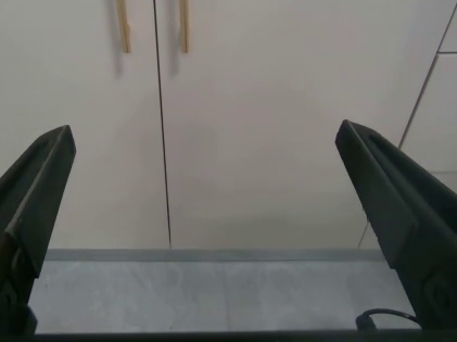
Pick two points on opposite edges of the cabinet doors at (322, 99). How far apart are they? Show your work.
True size ~ 35.8 cm
Edges: (163, 99), (416, 99)
Size in pixels = 416 - 163 = 253 px
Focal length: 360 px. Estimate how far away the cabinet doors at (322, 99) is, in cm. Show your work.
Depth = focal length * true size / size in pixels = 360 * 35.8 / 253 = 50.9 cm
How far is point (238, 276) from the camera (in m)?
0.734
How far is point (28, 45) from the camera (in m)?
0.455
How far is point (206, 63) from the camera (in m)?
0.468
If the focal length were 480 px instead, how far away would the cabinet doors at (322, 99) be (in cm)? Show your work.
Depth = focal length * true size / size in pixels = 480 * 35.8 / 253 = 67.9 cm
